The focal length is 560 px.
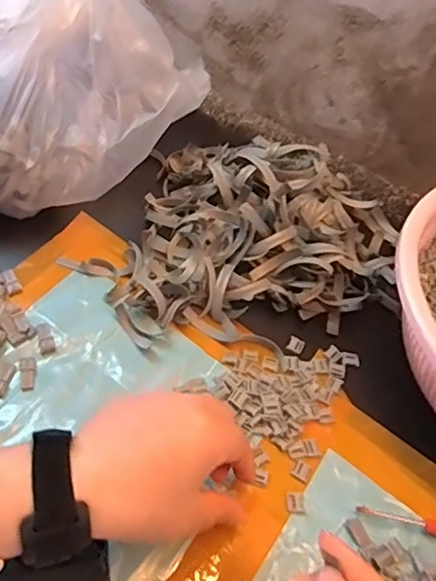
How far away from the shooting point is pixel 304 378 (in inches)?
18.32

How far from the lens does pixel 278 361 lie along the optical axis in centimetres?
47.1

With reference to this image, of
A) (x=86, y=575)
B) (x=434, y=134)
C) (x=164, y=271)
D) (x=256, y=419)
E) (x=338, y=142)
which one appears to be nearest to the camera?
(x=86, y=575)

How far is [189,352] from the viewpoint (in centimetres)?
46.4

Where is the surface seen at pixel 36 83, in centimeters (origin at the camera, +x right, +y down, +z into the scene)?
(-16.8, -19.2, 48.1)

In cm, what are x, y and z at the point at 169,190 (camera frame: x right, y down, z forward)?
(-5.0, -10.4, 56.3)

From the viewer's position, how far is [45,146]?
1.574 ft

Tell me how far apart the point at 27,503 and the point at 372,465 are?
0.253 m

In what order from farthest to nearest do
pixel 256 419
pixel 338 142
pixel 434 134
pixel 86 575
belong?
pixel 338 142 → pixel 434 134 → pixel 256 419 → pixel 86 575

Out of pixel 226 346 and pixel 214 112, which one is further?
pixel 214 112

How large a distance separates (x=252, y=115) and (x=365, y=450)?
39.9cm

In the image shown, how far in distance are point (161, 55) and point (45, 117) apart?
5.07 inches

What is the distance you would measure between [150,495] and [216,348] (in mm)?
168

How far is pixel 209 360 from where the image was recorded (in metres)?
0.464

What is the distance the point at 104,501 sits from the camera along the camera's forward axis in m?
0.309

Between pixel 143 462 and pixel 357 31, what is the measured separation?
444 mm

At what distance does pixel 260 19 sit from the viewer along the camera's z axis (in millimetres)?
584

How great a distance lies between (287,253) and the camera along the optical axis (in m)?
0.499

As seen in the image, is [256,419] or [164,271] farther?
[164,271]

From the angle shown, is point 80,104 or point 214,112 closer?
point 80,104

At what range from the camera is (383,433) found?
1.502 feet

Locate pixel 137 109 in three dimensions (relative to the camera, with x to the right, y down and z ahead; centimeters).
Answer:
(-8.0, -18.0, 52.8)

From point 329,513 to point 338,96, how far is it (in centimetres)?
40.2
